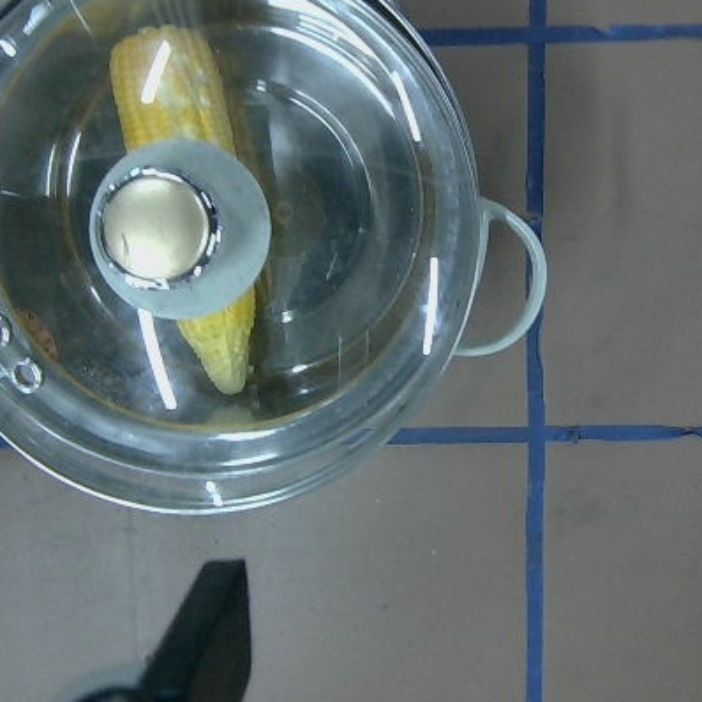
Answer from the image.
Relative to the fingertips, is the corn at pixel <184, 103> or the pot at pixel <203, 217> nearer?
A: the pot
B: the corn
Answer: A
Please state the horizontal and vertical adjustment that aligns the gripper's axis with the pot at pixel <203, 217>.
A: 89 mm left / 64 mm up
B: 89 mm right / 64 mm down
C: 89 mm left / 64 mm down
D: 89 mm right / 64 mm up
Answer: A
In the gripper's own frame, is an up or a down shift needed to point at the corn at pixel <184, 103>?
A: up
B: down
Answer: A
